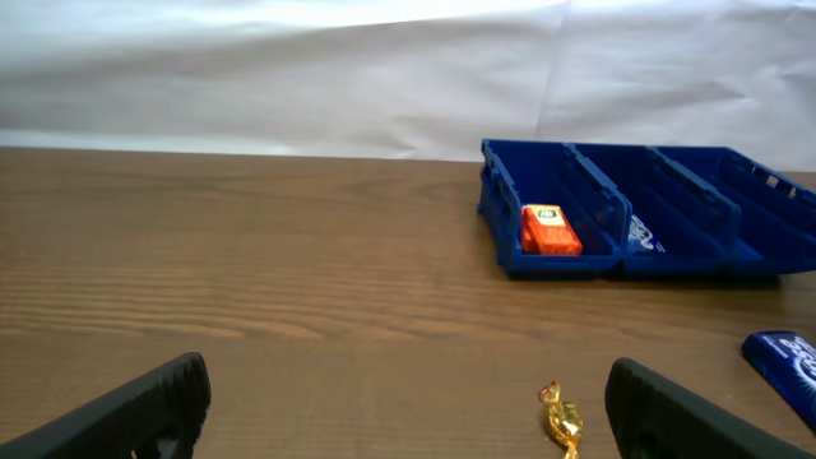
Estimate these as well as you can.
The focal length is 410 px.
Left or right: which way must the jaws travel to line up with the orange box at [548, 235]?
Right, that's it.
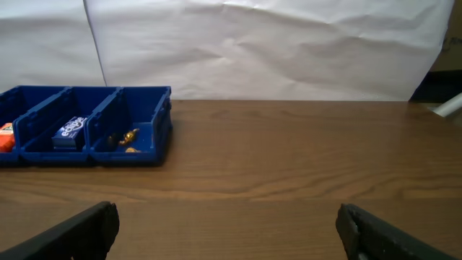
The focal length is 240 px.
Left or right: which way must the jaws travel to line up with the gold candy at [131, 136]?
Left, that's it.
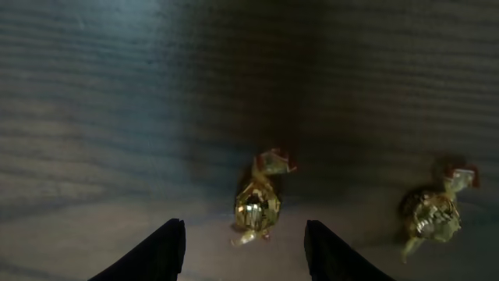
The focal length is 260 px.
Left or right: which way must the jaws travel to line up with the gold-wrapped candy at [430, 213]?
Right, that's it.
